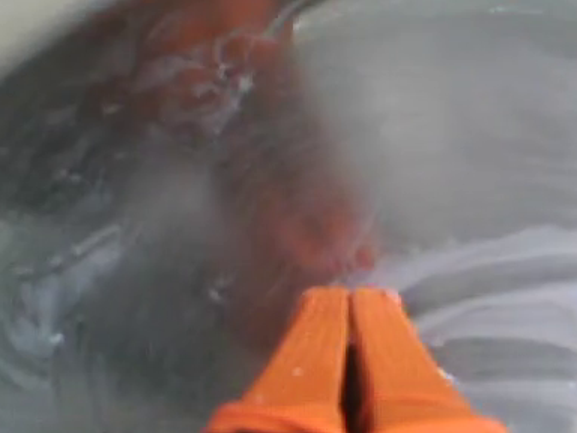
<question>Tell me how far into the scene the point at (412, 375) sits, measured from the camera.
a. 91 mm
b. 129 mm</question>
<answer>a</answer>
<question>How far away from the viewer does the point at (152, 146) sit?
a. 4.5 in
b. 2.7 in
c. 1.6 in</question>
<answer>a</answer>
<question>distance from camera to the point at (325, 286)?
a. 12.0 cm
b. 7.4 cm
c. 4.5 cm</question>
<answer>a</answer>
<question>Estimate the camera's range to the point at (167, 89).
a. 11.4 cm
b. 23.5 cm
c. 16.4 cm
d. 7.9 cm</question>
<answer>a</answer>
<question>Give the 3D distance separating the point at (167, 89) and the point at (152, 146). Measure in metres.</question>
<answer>0.009 m</answer>
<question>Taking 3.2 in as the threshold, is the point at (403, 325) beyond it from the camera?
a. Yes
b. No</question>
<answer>a</answer>
